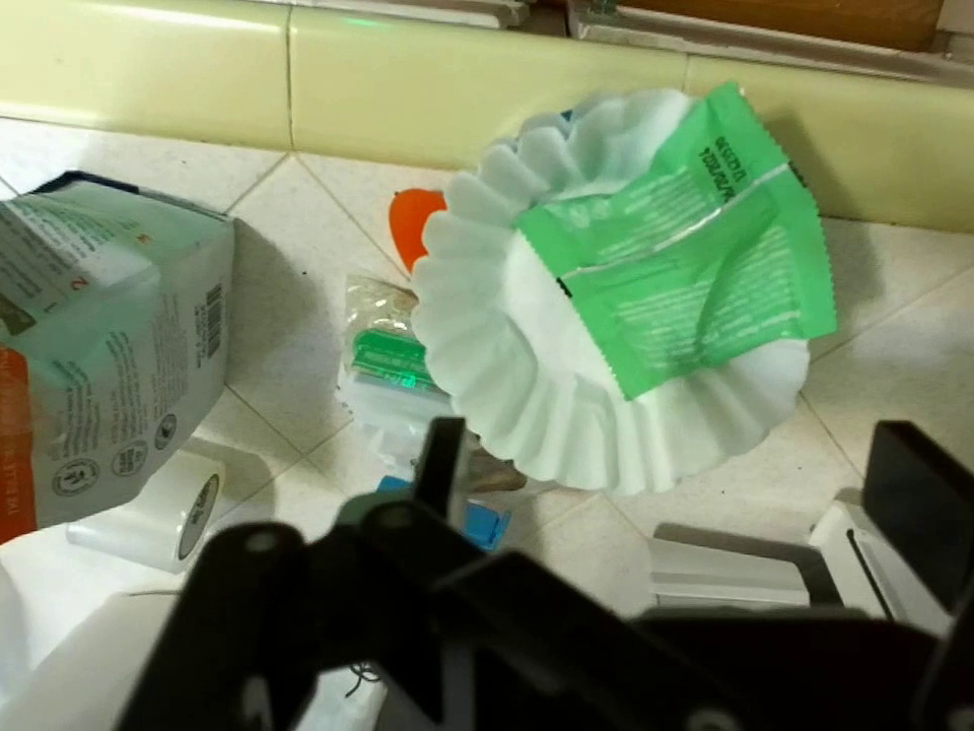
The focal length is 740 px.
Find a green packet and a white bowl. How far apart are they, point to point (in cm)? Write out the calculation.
Green packet: pixel (687, 260), depth ≈ 25.2 cm
White bowl: pixel (515, 361), depth ≈ 29.2 cm
Difference across the image ≈ 6.8 cm
Depth difference = 29.2 - 25.2 = 4.0 cm
Total distance = sqrt(difference across the image^2 + depth difference^2) = sqrt(6.8^2 + 4.0^2) = 7.9 cm
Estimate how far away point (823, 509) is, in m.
0.383
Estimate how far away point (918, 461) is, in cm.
13.8
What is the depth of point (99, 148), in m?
0.313
